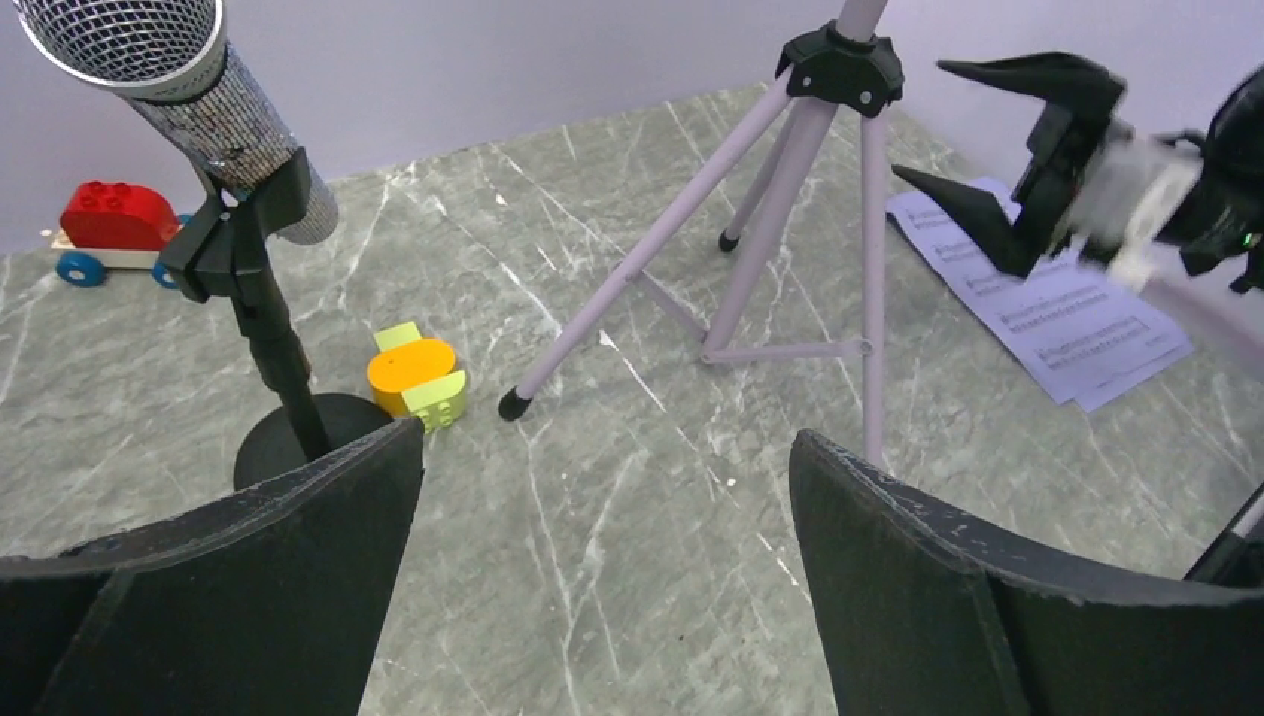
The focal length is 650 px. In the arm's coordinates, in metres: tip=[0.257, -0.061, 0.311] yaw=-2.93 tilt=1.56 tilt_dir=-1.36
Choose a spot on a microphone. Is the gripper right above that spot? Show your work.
Microphone: pixel (146, 48)
Going straight down, the gripper lands at: (544, 703)
Gap right in the image ≈ -0.140 m
Gap up in the image ≈ 0.107 m
Image right, in the arm's axes = (cos(yaw), sin(yaw)) = (cos(-2.93), sin(-2.93)) = (-0.978, -0.210)
Image up, in the arm's axes = (-sin(yaw), cos(yaw)) = (0.210, -0.978)
Move = gap right · image right + gap up · image up = -0.140 · (-0.978, -0.210) + 0.107 · (0.210, -0.978) = (0.159, -0.075) m
Goal = tip + move = (0.257, -0.061) + (0.159, -0.075) = (0.416, -0.136) m
Distance to move = √(0.159² + (-0.075)²) = 0.176 m
Lined up (within 0.02 m)? 0.176 ≥ 0.02, so no
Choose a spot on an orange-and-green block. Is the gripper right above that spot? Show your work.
Orange-and-green block: pixel (415, 376)
Going straight down, the gripper lands at: (544, 703)
Gap right in the image ≈ -0.114 m
Gap up in the image ≈ 0.202 m
Image right, in the arm's axes = (cos(yaw), sin(yaw)) = (cos(-2.93), sin(-2.93)) = (-0.978, -0.210)
Image up, in the arm's axes = (-sin(yaw), cos(yaw)) = (0.210, -0.978)
Move = gap right · image right + gap up · image up = -0.114 · (-0.978, -0.210) + 0.202 · (0.210, -0.978) = (0.154, -0.174) m
Goal = tip + move = (0.257, -0.061) + (0.154, -0.174) = (0.411, -0.235) m
Distance to move = √(0.154² + (-0.174)²) = 0.232 m
Lined up (within 0.02 m)? 0.232 ≥ 0.02, so no
